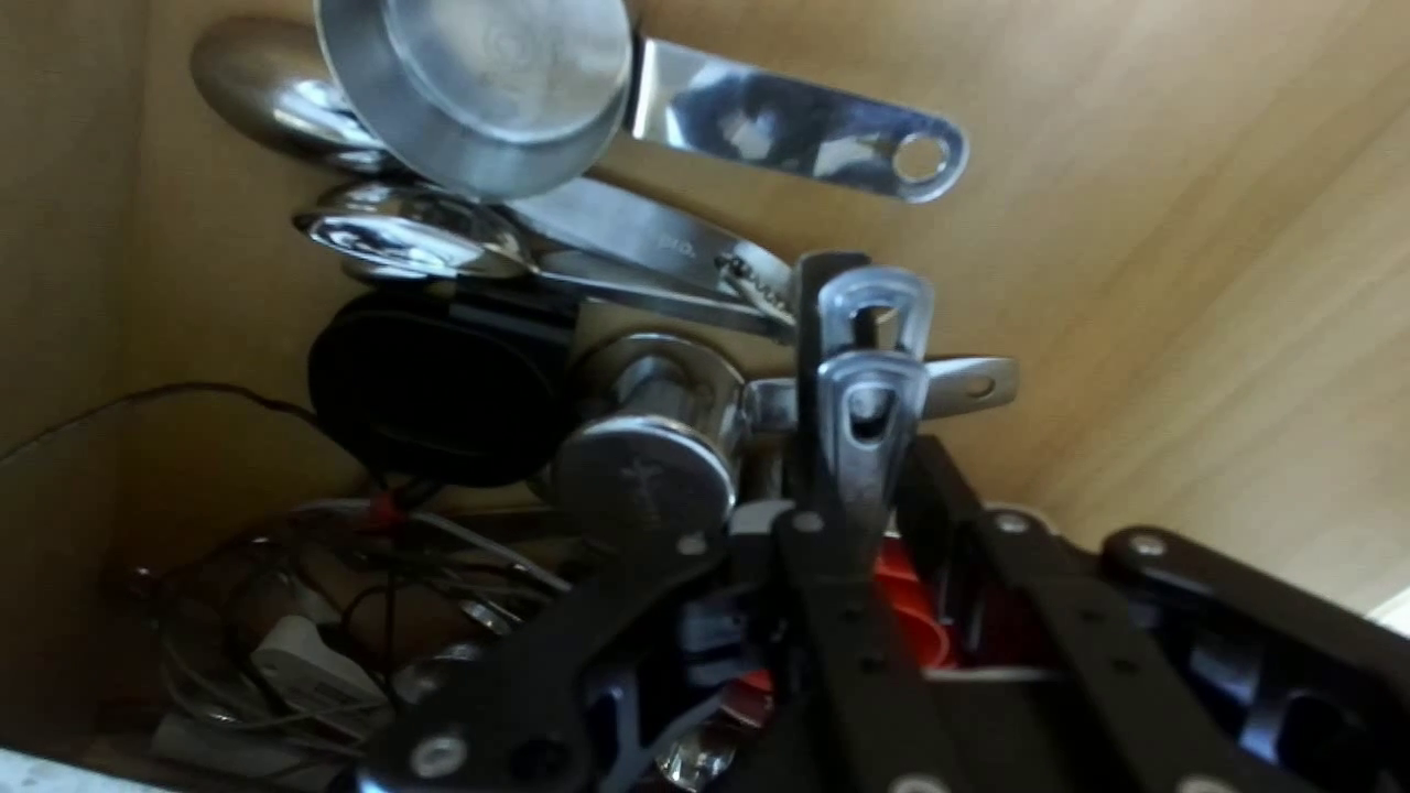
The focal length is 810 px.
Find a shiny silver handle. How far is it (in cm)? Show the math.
Position in the image: (717, 108)
Edge pixels: (637, 86), (962, 170)
Size in the image = √((962 - 637)² + (170 - 86)²) = 336 px
Actual size ≈ 6.1 cm
Depth = focal length · actual size / size in the image = 810 · 6.1 / 336 = 14.7 cm
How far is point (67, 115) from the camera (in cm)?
15.9
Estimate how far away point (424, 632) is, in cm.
28.3
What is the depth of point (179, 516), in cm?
26.0
